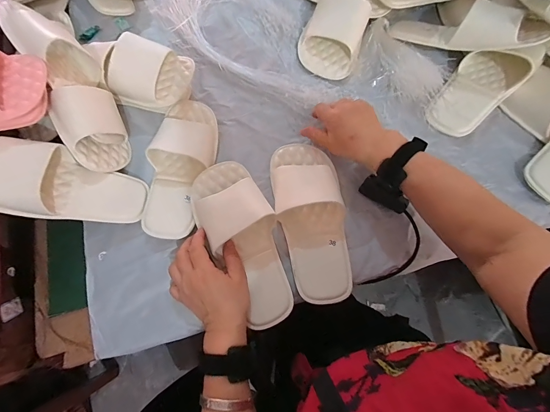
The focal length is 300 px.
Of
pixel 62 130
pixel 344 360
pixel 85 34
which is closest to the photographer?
pixel 344 360

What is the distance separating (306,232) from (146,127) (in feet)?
1.06

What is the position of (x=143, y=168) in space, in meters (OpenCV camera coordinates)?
(-0.212, -0.062, 0.473)

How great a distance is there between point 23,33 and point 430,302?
1292 millimetres

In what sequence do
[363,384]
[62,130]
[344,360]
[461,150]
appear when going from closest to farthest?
[363,384] → [344,360] → [62,130] → [461,150]

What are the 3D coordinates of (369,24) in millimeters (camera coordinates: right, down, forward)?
(180, -346, 555)

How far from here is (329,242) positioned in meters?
0.42

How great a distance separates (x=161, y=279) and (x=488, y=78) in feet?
2.06

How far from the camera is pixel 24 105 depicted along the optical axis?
1.176 feet

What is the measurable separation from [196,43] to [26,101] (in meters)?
0.30

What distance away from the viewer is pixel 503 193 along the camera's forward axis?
468 millimetres

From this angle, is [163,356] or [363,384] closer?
[363,384]

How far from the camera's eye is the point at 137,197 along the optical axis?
1.455ft

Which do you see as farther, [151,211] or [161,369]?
[161,369]

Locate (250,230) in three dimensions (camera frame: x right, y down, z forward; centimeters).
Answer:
(-3.6, 3.5, 43.0)

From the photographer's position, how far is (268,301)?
396 millimetres

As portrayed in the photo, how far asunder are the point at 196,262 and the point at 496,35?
1.823 ft

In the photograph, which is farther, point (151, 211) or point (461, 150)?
point (461, 150)

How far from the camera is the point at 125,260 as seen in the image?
42.7 centimetres

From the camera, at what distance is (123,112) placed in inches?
19.59

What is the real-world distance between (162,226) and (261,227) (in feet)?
0.46

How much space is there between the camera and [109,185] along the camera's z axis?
0.43 metres

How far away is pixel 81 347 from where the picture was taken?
0.39 metres
